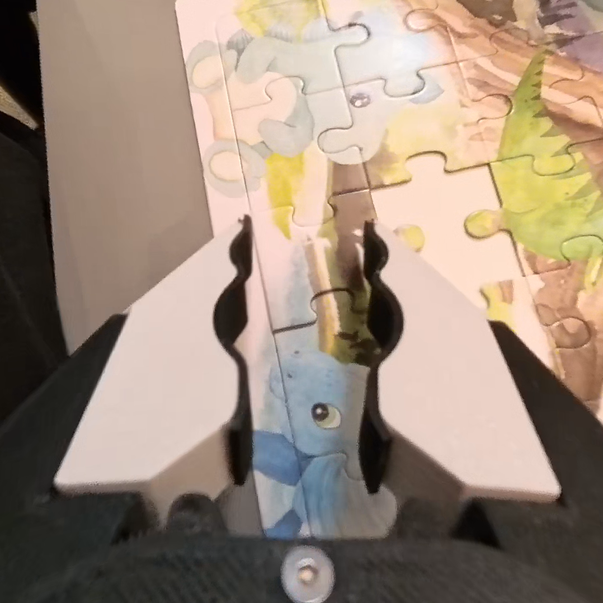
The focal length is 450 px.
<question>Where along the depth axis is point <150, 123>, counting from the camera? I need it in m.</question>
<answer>The distance from the camera to point <150, 123> is 0.181 m.</answer>
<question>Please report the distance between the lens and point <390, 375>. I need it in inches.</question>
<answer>Seen from the camera, point <390, 375> lies at a depth of 3.2 in.</answer>
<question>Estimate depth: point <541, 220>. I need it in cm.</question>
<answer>Point <541, 220> is at a depth of 16.4 cm.</answer>
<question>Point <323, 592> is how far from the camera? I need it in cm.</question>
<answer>Along the camera's viewing axis, point <323, 592> is 5.5 cm out.</answer>
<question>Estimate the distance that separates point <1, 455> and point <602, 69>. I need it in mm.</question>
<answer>distance from point <1, 455> to point <602, 69> is roughly 225 mm</answer>
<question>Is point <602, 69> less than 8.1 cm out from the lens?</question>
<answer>no</answer>
